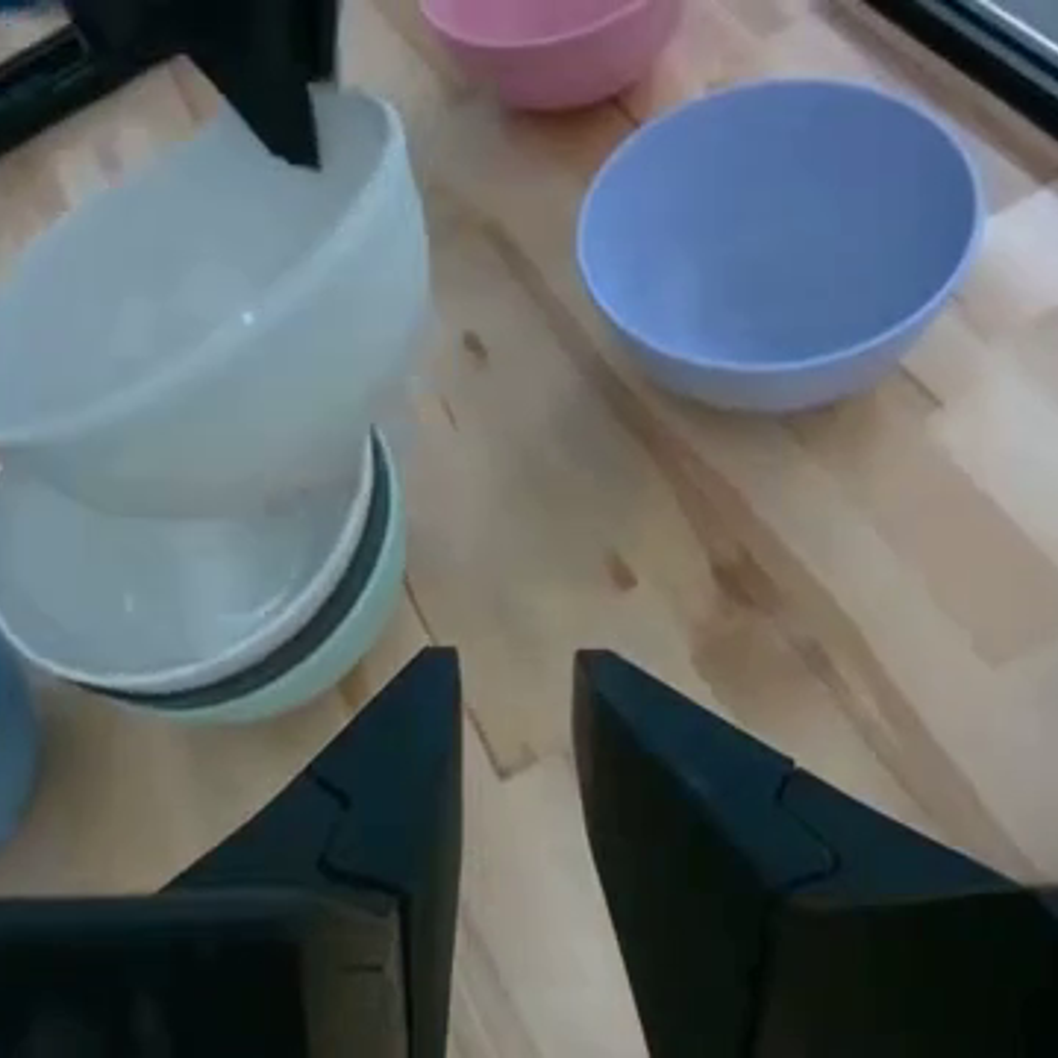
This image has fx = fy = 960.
(1) How wide does the white bowl located at column 148, row 407 measure?
A: 12.5 cm B: 6.1 cm
Solution: A: 12.5 cm
(2) Work out how far the white bowl located at column 148, row 407 is from the camera's viewpoint.
A: 37.8 cm B: 22.2 cm
Solution: B: 22.2 cm
